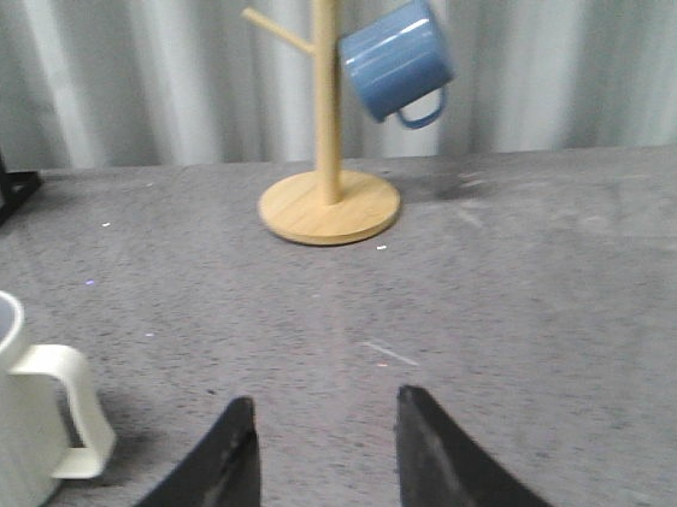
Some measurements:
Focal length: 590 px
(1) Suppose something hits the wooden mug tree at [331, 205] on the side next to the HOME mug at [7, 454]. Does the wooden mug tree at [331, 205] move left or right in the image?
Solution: Right
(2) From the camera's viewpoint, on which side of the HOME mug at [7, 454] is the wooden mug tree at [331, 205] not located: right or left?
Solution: Left
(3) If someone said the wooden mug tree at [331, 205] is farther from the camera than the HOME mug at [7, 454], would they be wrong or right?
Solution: Right
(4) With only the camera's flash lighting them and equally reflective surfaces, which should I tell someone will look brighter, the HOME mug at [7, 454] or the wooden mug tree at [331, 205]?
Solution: The HOME mug
